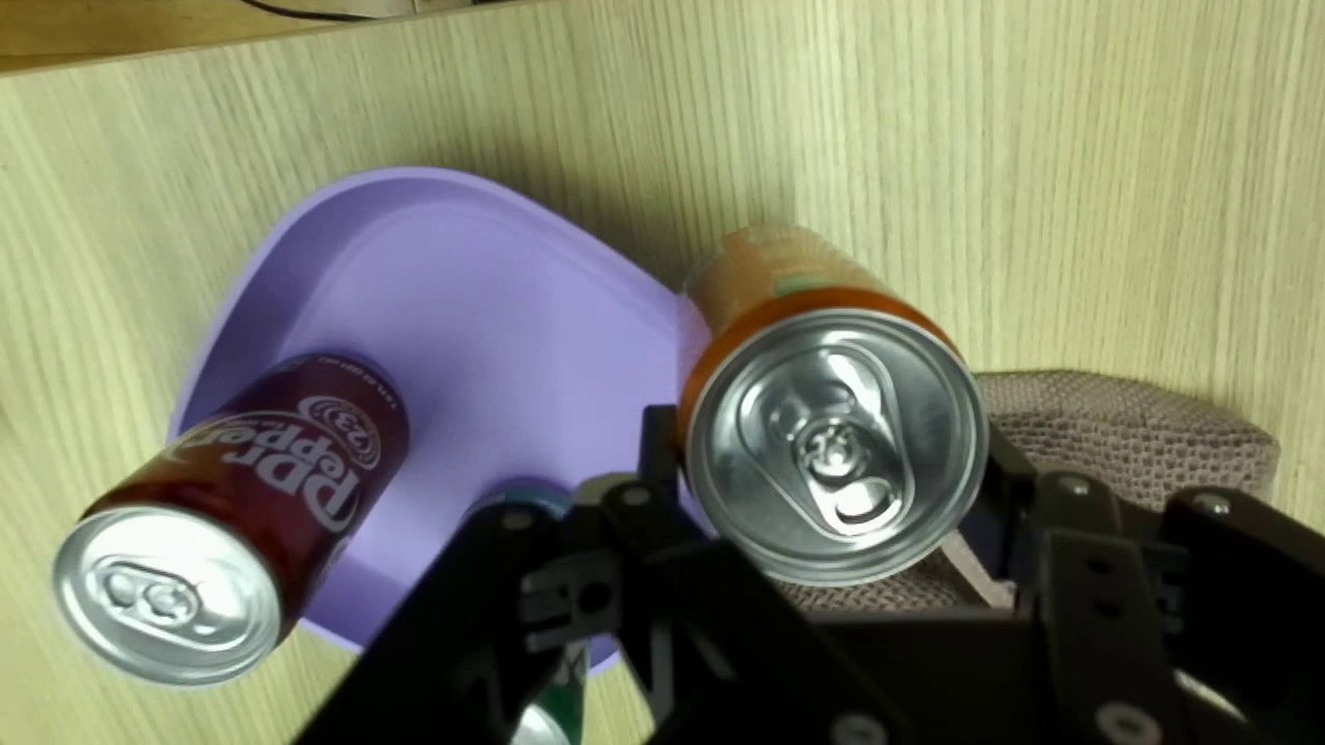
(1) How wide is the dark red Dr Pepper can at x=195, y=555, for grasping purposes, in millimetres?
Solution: Approximately 56 millimetres.
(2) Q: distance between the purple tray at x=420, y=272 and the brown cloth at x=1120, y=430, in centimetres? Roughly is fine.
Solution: Just about 26 centimetres.
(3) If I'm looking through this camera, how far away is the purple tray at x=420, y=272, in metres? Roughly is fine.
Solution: About 0.26 metres from the camera.
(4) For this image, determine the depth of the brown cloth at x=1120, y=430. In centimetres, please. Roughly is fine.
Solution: It's roughly 28 centimetres from the lens.
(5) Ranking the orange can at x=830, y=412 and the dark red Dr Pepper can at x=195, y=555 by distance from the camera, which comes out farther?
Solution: The dark red Dr Pepper can is further away.
